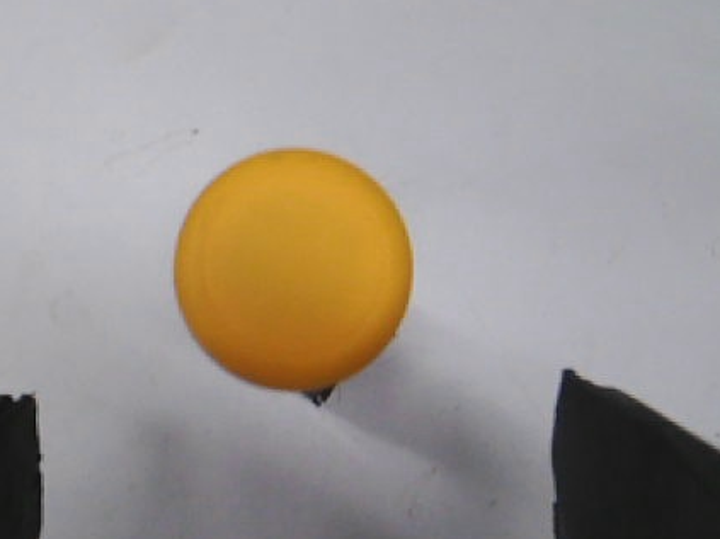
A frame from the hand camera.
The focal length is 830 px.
1. I need the width of the yellow button @ (x=291, y=267).
1. 1.5in
2. 1.0in
3. 2.2in
4. 3.2in
1
